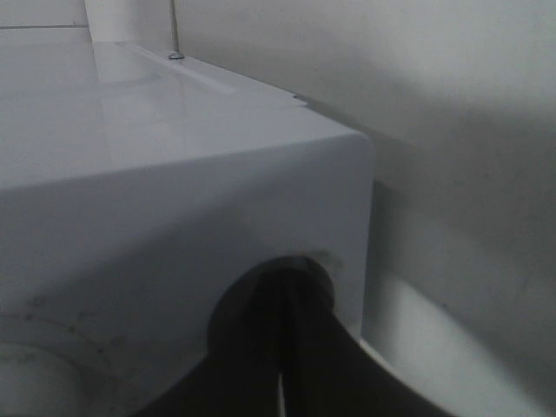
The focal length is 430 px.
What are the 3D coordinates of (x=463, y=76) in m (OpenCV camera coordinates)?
(0.040, -0.025, 0.094)

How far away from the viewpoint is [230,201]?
85 millimetres

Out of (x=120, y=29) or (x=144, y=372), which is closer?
(x=144, y=372)

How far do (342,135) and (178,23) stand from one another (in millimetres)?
233

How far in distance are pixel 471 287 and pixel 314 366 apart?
1.90 inches

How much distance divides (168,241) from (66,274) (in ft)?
0.059

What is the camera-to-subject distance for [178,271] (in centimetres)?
8.5

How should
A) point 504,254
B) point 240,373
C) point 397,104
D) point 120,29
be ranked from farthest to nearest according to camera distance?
1. point 120,29
2. point 397,104
3. point 504,254
4. point 240,373

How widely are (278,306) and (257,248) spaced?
1.5cm

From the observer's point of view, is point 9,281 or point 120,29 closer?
point 9,281

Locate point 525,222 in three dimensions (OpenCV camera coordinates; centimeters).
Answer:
(4.8, 0.6, 8.6)

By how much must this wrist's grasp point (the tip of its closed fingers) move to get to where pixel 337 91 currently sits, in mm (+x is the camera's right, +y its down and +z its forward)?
(19, -63, 19)

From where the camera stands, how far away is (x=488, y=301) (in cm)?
9.7

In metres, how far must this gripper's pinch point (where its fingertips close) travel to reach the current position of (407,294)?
0.037

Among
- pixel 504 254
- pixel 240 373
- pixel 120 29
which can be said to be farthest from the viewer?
pixel 120 29

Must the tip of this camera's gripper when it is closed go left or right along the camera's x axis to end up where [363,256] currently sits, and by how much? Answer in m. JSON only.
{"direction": "right", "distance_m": 0.021}

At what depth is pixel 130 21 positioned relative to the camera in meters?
0.414

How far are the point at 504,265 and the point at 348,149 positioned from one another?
1.59 inches

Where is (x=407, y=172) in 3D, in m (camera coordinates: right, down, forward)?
(0.034, -0.005, 0.115)

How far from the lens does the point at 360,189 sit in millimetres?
99

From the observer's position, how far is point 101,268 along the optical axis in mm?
78

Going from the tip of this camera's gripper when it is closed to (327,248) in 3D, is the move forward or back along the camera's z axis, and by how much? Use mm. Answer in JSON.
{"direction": "back", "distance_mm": 20}

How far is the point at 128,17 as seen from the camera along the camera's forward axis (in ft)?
1.394

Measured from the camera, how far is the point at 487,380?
101mm

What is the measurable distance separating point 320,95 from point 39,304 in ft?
0.349

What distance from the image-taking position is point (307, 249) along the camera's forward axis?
98 mm

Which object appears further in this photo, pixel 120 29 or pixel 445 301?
pixel 120 29
